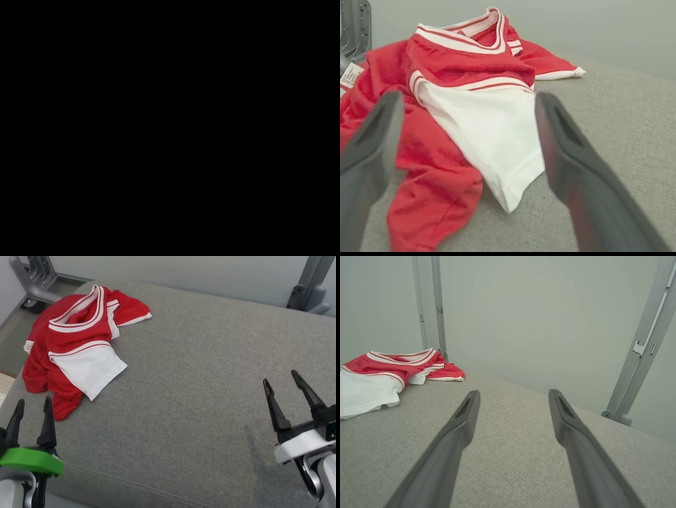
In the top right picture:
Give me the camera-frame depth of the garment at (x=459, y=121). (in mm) 252mm
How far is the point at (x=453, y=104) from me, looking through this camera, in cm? 26.2cm
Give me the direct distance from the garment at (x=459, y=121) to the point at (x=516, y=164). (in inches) 2.3in
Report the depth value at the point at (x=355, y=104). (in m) 0.268m
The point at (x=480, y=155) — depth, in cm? 24.5cm
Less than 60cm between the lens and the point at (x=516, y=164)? Yes
